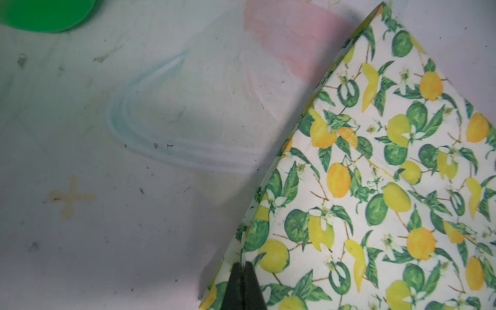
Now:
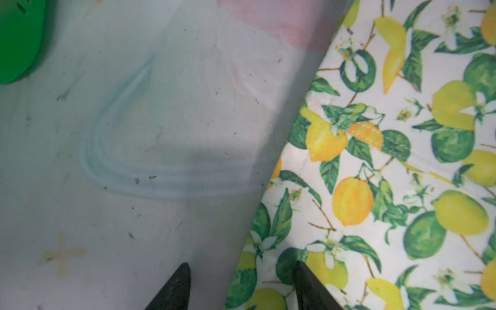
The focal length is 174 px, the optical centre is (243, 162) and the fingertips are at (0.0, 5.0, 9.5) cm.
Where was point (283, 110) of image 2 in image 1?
[280, 118]
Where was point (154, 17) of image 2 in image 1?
[193, 21]
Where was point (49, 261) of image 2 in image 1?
[55, 200]
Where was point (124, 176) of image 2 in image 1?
[145, 139]
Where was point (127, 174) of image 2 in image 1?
[148, 138]
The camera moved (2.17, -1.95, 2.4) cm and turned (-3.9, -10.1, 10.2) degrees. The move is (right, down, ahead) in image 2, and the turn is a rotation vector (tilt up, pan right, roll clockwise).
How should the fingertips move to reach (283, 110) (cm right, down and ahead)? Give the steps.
Same point in image 1: (280, 118)
Lens distortion: small
With the camera's turn undone = (280, 118) rotated by (3.9, 10.1, -10.2) degrees = (304, 93)
Shift in x = 304 - 283 = 21 px
Pixels from centre = 304 - 243 = 61 px
Depth = (focal length * move right - pixels from centre * move ahead) / shift = (174 * 2.17 - 61 * 2.4) / 21 = (377.58 - 146.4) / 21 = 231.18 / 21 = 11.0 cm
Right of the camera ≈ 2.5 cm
Down from the camera ≈ -3.1 cm
From the fingertips = (right, down, depth) - fingertips = (2.5, -3.1, 11.0) - (0.0, 5.0, 9.5) = (2.5, -8.1, 1.5) cm
Is that point where the fingertips would close? no
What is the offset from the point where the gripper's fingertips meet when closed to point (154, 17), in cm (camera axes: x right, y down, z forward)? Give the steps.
Same point in image 1: (193, 21)
Lens distortion: small
With the camera's turn undone = (193, 21) rotated by (3.9, 10.1, -10.2) degrees = (198, 16)
Shift in x = 198 - 154 = 44 px
Pixels from centre = 198 - 243 = -45 px
Depth = (focal length * move right - pixels from centre * move ahead) / shift = (174 * 2.17 - (-45) * 2.4) / 44 = (377.58 - (-108)) / 44 = 485.58 / 44 = 11.0 cm
Right of the camera ≈ -5.6 cm
Down from the camera ≈ -8.6 cm
From the fingertips = (right, down, depth) - fingertips = (-5.6, -8.6, 11.0) - (0.0, 5.0, 9.5) = (-5.6, -13.6, 1.5) cm
Is that point where the fingertips would close? no
